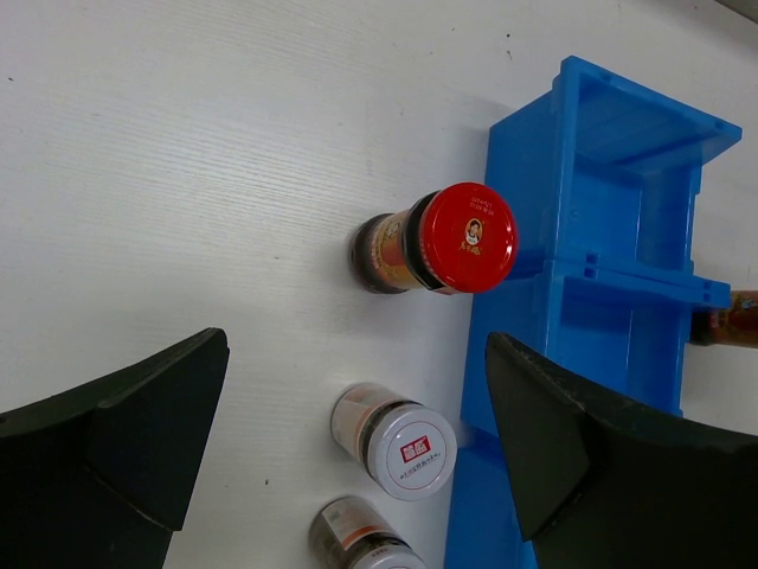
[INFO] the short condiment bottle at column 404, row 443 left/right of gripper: right
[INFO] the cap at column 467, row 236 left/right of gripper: right
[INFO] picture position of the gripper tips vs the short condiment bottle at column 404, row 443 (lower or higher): higher
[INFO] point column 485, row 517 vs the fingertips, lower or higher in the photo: lower
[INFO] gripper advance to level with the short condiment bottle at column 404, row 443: 3.1 centimetres
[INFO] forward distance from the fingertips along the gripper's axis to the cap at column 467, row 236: 11.6 centimetres
